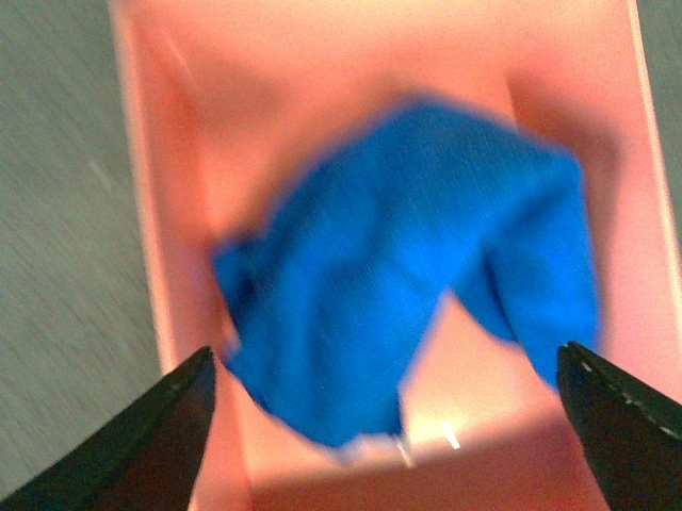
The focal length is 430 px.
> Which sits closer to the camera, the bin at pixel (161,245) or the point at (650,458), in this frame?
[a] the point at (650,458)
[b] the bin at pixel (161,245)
[a] the point at (650,458)
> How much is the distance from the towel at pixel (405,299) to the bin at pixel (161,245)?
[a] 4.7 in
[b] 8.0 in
[a] 4.7 in
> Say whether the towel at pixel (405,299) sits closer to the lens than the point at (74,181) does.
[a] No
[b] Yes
[b] Yes
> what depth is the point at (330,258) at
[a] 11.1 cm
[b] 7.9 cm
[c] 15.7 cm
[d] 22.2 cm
[d] 22.2 cm
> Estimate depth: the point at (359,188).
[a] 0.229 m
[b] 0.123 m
[a] 0.229 m
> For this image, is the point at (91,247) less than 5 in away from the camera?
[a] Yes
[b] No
[b] No
